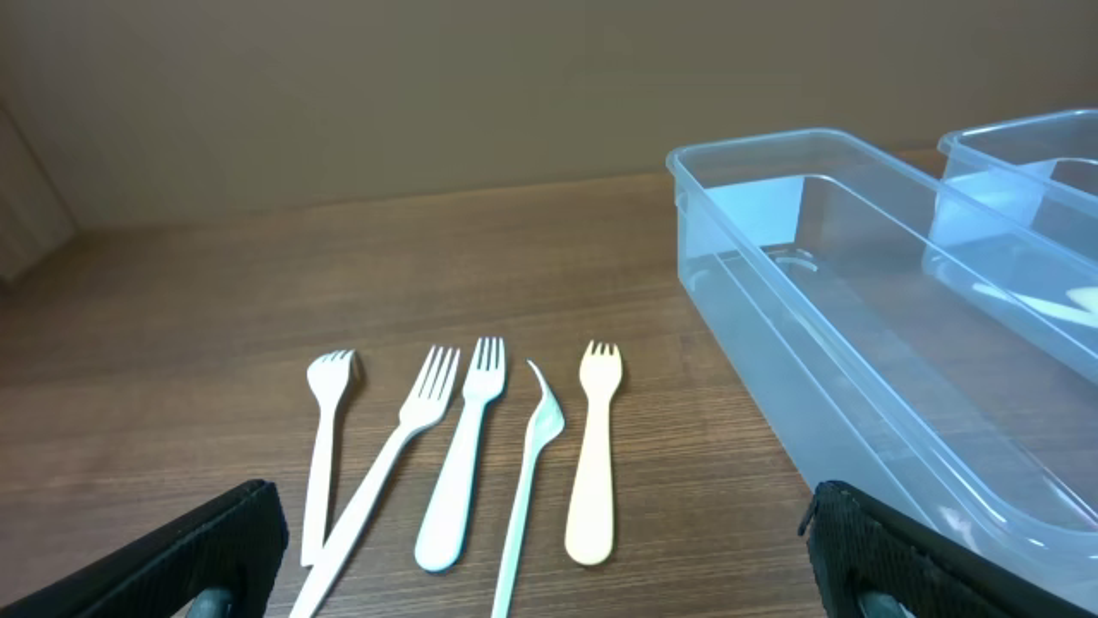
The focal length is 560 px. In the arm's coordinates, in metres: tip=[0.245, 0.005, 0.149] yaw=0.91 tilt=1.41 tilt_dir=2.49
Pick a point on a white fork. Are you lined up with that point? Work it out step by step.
White fork: pixel (440, 539)
Spot straight below the gripper: below the image
Gap right in the image ~ -0.066 m
Gap up in the image ~ 0.094 m
Image right, in the arm's axes = (cos(yaw), sin(yaw)) = (cos(0.91), sin(0.91)) = (0.614, 0.790)
Image up, in the arm's axes = (-sin(yaw), cos(yaw)) = (-0.790, 0.614)
Move = gap right * image right + gap up * image up = -0.066 * (0.614, 0.790) + 0.094 * (-0.790, 0.614) = (-0.115, 0.006) m
Target = tip + move = (0.245, 0.005) + (-0.115, 0.006) = (0.130, 0.011) m
Length of the move = sqrt((-0.115)**2 + 0.006**2) = 0.115 m
Lined up (within 0.02 m)? 0.115 >= 0.02, so no
